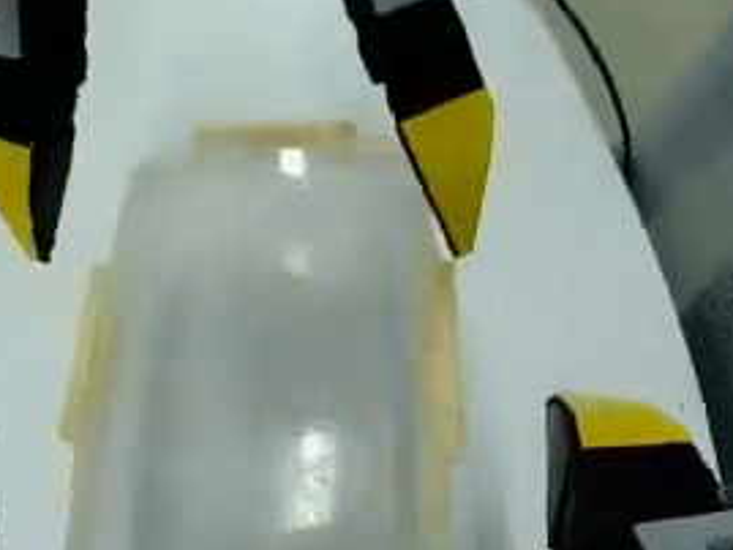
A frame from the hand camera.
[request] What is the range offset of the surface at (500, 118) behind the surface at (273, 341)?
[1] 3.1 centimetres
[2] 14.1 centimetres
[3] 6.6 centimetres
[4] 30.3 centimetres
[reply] 3
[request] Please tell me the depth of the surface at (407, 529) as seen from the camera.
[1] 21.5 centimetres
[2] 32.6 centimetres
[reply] 1
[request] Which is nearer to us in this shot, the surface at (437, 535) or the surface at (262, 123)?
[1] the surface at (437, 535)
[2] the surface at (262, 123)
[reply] 1
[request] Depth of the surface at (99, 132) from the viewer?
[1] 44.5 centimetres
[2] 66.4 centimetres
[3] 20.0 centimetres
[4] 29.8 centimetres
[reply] 4
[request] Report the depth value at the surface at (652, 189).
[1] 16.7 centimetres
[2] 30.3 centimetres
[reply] 2
